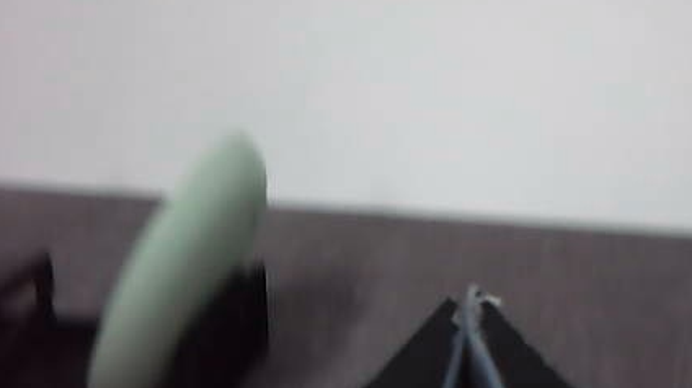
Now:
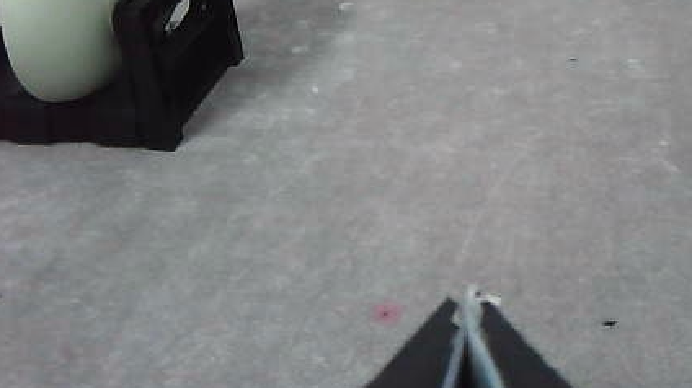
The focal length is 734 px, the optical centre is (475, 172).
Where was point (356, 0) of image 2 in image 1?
[370, 288]
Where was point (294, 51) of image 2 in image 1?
[313, 346]
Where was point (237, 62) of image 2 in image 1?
[263, 363]
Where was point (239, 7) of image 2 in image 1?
[268, 293]
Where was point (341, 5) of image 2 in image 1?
[357, 294]
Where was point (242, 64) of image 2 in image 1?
[267, 364]
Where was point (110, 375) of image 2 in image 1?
out of view
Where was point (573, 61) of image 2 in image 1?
hidden
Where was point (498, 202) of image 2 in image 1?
out of view
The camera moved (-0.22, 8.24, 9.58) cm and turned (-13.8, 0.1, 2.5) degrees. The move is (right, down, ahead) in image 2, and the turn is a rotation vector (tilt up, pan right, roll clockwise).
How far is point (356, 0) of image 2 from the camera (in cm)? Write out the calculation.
Match in image 1: (370, 288)
Lens distortion: small
Corrected for the turn = (370, 288) rotated by (13.8, -0.1, -2.5) degrees = (371, 115)
Parallax in y = 115 - 0 = 115 px
Pixels from centre = 115 - 172 = -57 px
Depth = (focal length · move down - pixels from centre · move ahead) / parallax = (734 · 8.24 - (-57) · 9.58) / 115 = (6048.16 - (-546.06)) / 115 = 6594.22 / 115 = 57.3 cm
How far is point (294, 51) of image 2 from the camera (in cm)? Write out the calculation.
Match in image 1: (313, 346)
Lens distortion: small
Corrected for the turn = (313, 346) rotated by (13.8, -0.1, -2.5) degrees = (320, 173)
Parallax in y = 173 - 51 = 122 px
Pixels from centre = 173 - 172 = 1 px
Depth = (focal length · move down - pixels from centre · move ahead) / parallax = (734 · 8.24 - 1 · 9.58) / 122 = (6048.16 - 9.58) / 122 = 6038.58 / 122 = 49.5 cm
